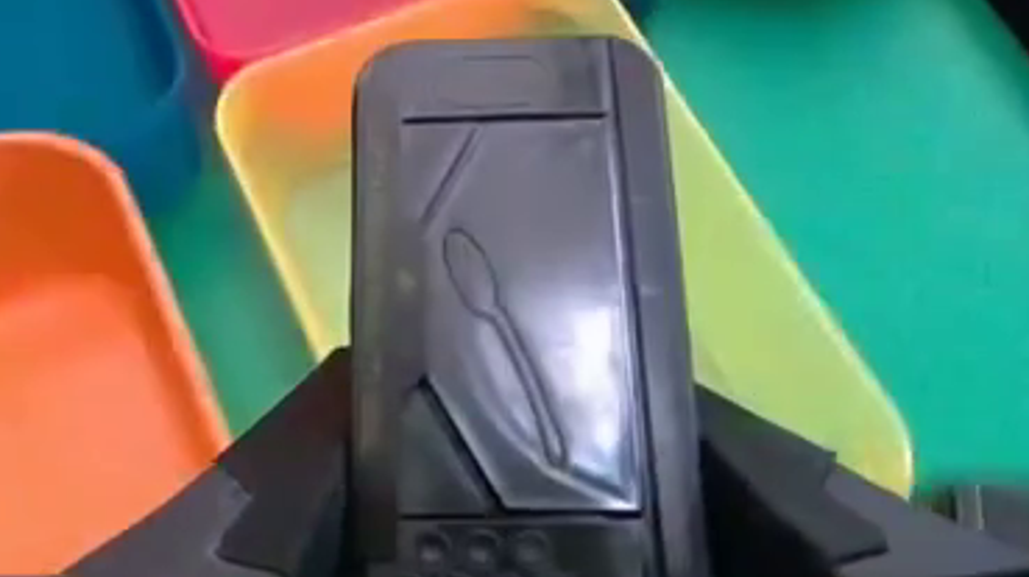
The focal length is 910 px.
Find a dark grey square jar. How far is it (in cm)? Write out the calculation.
Location: (522, 324)
Endpoints: (351, 349), (686, 342)
Apparent size = sqrt((686 - 351)^2 + (349 - 342)^2) = 335 px
Real size ≈ 3.0 cm
Depth = focal length * real size / apparent size = 910 * 3.0 / 335 = 8.1 cm
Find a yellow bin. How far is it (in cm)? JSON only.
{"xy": [787, 355], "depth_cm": 25.8}
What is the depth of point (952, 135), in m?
0.336
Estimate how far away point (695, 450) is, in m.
0.077
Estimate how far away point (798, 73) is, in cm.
34.6
